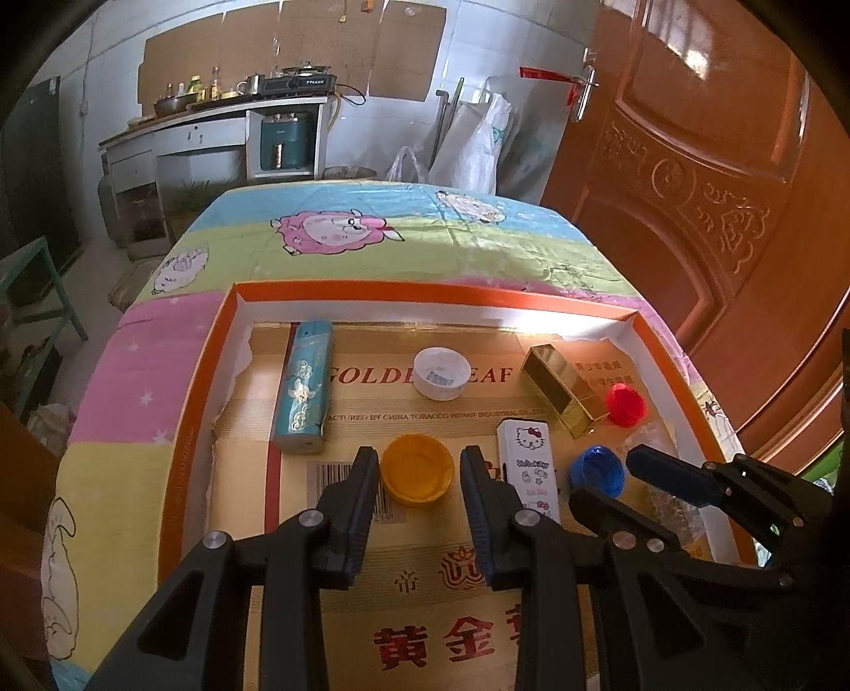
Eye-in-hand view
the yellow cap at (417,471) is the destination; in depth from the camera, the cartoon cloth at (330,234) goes closer
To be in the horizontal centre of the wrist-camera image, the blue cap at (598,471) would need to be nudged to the left.
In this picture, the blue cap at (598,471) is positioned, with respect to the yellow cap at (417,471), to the right.
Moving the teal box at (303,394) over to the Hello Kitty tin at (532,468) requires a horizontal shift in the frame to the right.
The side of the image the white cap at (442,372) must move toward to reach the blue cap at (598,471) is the right.
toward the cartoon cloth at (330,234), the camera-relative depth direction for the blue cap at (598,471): farther
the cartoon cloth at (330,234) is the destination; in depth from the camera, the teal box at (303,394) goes farther
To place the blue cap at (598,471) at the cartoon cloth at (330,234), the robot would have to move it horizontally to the left in the image.
